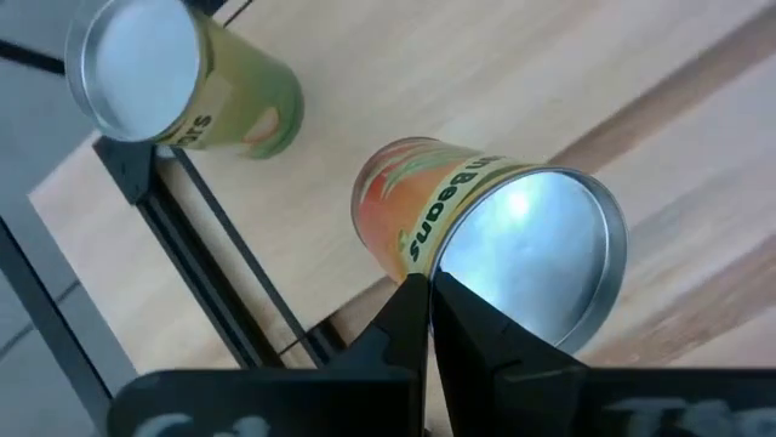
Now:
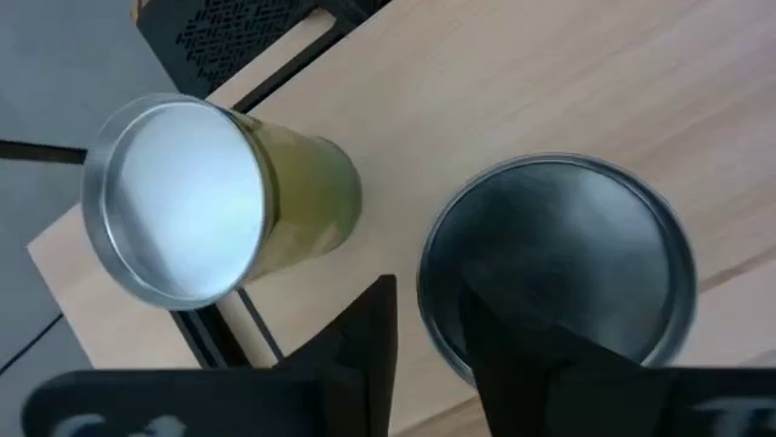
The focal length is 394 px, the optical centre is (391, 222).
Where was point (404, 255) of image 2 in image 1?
[341, 148]
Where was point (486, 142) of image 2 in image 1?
[398, 45]
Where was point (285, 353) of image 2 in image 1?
[250, 246]
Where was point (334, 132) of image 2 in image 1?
[277, 52]
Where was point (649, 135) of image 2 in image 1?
[523, 24]
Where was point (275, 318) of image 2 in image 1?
[240, 216]
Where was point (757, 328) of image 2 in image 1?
[643, 194]
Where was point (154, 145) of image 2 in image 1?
[119, 21]
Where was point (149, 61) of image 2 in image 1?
hidden
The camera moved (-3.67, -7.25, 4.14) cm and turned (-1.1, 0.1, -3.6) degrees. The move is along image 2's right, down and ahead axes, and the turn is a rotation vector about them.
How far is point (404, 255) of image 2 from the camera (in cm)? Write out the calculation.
Match in image 1: (341, 148)
Lens distortion: small
Corrected for the turn = (341, 148) rotated by (1.1, -0.1, 3.6) degrees = (345, 137)
Shift in y = 137 - 255 = -118 px
Pixels from centre = 137 - 222 = -85 px
Depth = (focal length * move down - pixels from centre * move ahead) / shift = (394 * (-7.25) - (-85) * 4.14) / (-118) = (-2856.5 - (-351.9)) / (-118) = -2504.6 / (-118) = 21.2 cm
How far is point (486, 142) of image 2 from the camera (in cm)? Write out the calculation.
Match in image 1: (398, 45)
Lens distortion: small
Corrected for the turn = (398, 45) rotated by (1.1, -0.1, 3.6) degrees = (409, 37)
Shift in y = 37 - 142 = -105 px
Pixels from centre = 37 - 222 = -185 px
Depth = (focal length * move down - pixels from centre * move ahead) / shift = (394 * (-7.25) - (-185) * 4.14) / (-105) = (-2856.5 - (-765.9)) / (-105) = -2090.6 / (-105) = 19.9 cm
